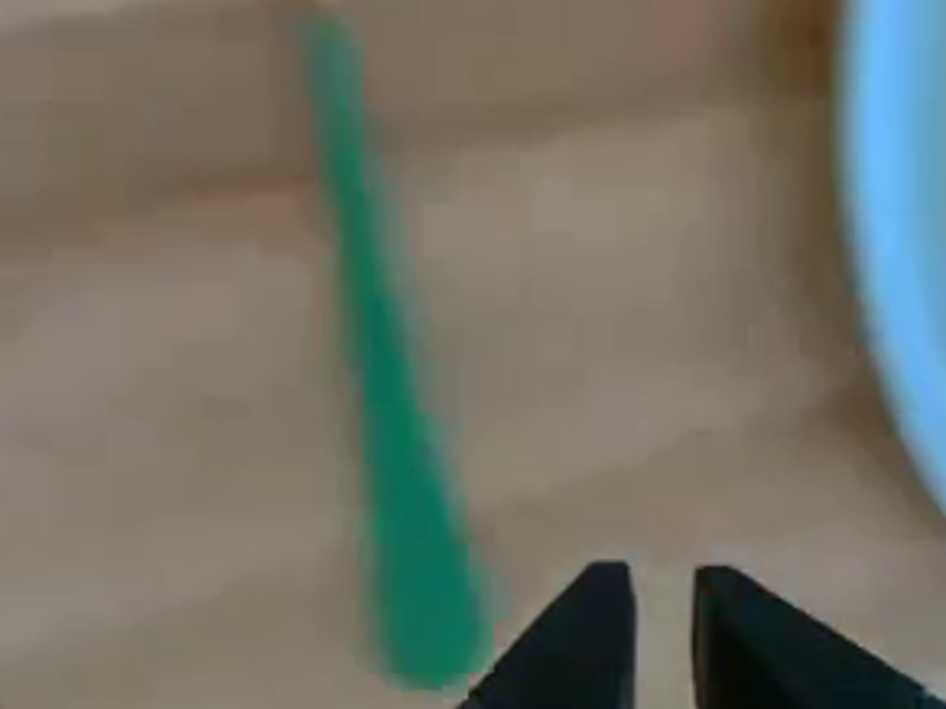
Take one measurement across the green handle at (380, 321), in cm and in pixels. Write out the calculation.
Actual span ≈ 11.3 cm
Edge pixels: (329, 14), (441, 685)
Span in the image = √((441 − 329)² + (685 − 14)²) = 680 px
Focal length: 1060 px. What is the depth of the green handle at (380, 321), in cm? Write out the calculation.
Distance from the camera = focal length × actual span / span in the image = 1060 × 11.3 / 680 = 17.6 cm
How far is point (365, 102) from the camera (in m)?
0.161
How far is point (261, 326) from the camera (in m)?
0.164
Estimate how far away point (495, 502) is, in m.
0.185
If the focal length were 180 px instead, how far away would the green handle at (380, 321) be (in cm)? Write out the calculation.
Distance from the camera = focal length × actual span / span in the image = 180 × 11.3 / 680 = 3.0 cm
